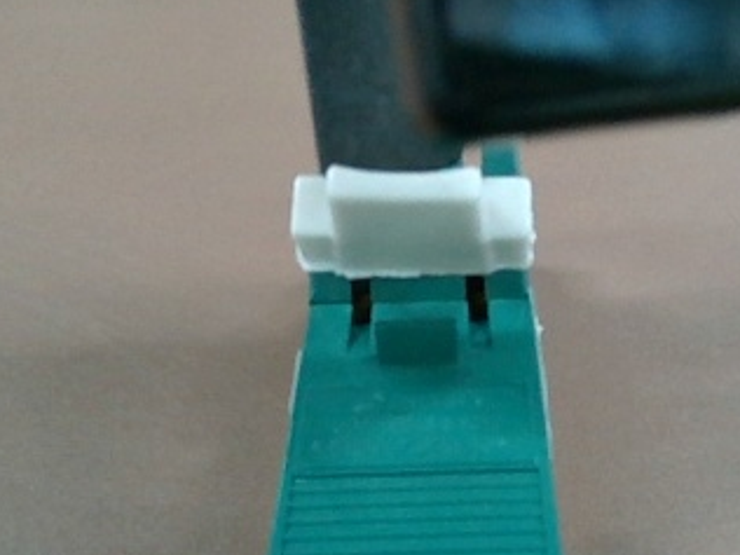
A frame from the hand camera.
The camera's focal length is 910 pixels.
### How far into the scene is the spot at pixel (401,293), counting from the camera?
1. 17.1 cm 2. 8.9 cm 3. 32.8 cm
1

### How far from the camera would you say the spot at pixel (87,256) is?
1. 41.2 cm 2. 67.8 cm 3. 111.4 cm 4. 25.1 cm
4

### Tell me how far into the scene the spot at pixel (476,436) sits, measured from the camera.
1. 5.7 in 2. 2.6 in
1

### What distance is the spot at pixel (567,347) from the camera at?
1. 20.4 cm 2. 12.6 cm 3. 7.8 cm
1

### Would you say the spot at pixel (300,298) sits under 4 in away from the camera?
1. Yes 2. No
2

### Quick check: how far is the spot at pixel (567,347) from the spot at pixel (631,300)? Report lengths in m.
0.023 m

